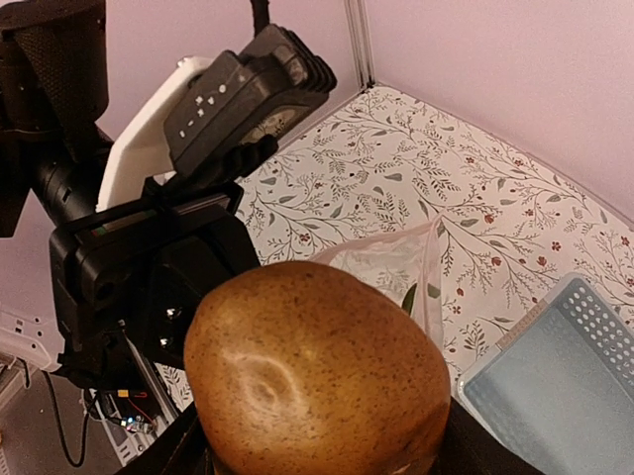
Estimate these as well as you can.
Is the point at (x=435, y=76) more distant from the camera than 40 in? No.
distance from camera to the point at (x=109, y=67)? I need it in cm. Around 39.1 cm.
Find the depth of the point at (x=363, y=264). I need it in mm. Around 473 mm.
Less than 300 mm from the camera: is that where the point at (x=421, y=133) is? No.
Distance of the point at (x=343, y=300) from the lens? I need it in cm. Around 6.8 cm.
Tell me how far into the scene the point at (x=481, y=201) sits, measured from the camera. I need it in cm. Around 49.5 cm.
